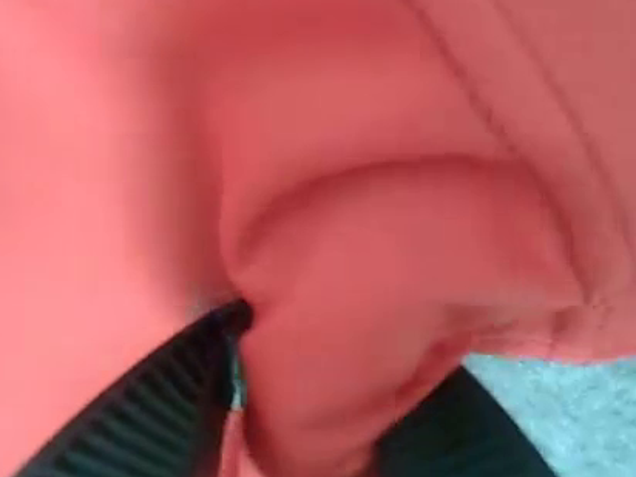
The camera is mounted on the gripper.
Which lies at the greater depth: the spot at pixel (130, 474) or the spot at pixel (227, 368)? The spot at pixel (227, 368)
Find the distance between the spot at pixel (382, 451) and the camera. 9.5 centimeters
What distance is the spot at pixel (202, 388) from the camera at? 10.6 centimeters
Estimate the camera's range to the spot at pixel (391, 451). 9.5 centimeters
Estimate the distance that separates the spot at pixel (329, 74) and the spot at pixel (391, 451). 5.3 centimeters
